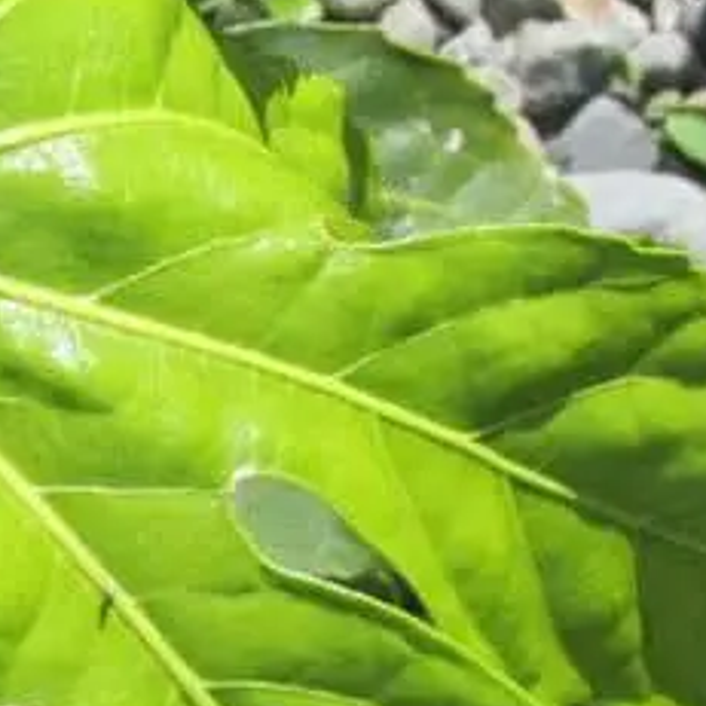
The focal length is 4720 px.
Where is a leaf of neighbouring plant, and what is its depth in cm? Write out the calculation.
Position in the image: (420, 132)
Opposite edges: (252, 25), (576, 224)
Size in pixels = √((576 − 252)² + (224 − 25)²) = 380 px
True size ≈ 6.7 cm
Depth = focal length × true size / size in pixels = 4720 × 6.7 / 380 = 83.2 cm
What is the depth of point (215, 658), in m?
0.675
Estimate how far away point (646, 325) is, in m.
0.687
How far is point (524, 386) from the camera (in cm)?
68.8
